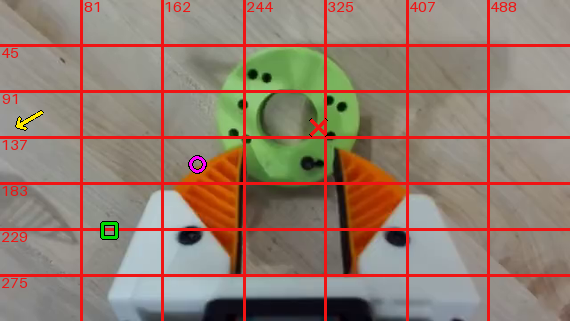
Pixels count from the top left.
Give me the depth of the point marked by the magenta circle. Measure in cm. 23.3
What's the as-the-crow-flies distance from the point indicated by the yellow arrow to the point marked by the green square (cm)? 9.9
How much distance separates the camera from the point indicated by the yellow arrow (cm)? 23.4
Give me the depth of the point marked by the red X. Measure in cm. 21.6
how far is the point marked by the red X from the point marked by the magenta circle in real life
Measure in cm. 9.0
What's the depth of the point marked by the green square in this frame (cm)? 24.3
